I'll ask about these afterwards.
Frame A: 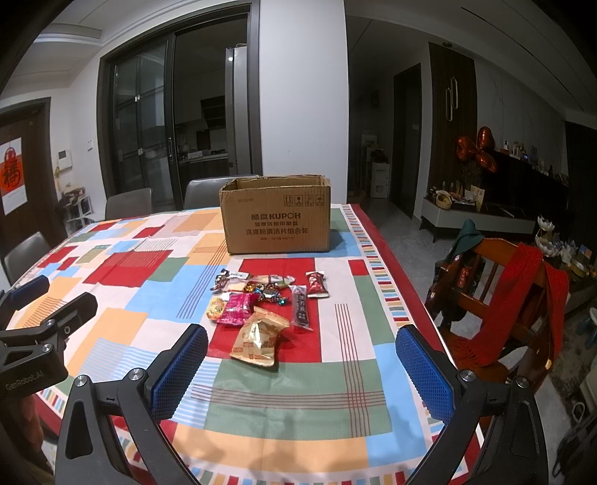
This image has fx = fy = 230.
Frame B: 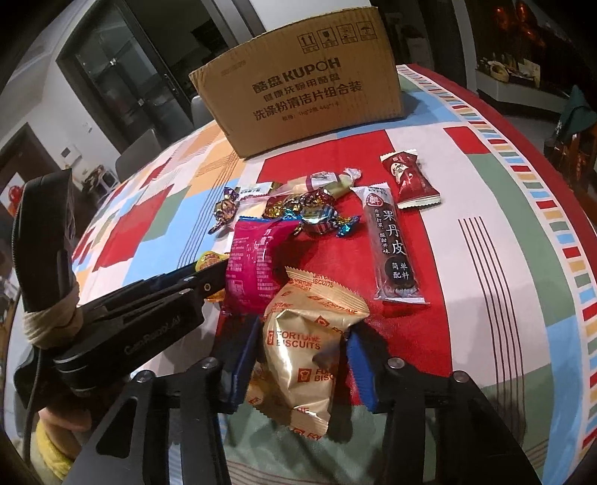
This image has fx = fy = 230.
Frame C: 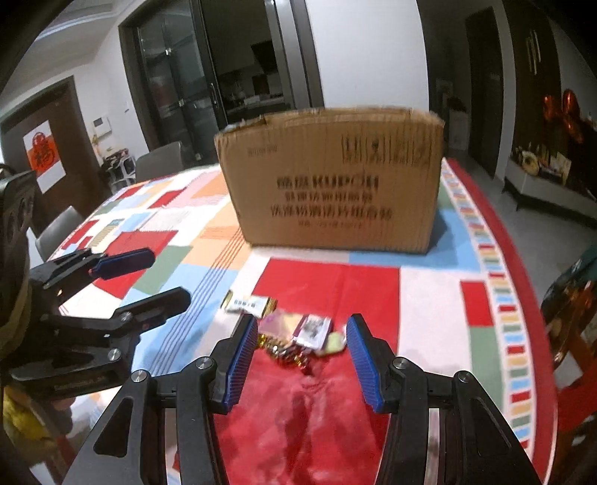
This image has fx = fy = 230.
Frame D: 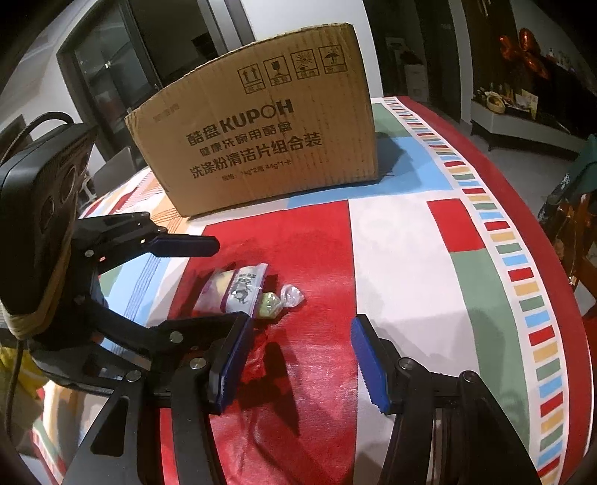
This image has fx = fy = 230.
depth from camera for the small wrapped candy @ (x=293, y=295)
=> 14.7 cm
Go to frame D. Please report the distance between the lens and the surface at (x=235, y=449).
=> 9.4 cm
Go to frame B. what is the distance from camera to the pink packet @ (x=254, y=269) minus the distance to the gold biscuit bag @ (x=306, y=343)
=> 4.8 cm
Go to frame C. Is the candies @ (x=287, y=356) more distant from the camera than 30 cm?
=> no
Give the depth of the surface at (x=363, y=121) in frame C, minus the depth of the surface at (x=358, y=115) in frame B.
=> -6.9 cm
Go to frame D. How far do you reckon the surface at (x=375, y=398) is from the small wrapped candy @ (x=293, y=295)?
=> 8.8 cm
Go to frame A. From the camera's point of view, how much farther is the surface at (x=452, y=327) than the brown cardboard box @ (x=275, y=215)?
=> 66.4 cm
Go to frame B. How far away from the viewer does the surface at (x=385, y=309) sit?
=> 12.5 cm
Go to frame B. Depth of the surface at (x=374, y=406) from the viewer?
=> 6.1 cm
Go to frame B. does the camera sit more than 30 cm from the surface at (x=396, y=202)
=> no
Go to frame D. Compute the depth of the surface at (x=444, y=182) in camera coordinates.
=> 18.6 cm
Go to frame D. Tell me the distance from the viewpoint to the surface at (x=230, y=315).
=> 12.2 cm
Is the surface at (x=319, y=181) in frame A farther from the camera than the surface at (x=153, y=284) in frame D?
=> yes
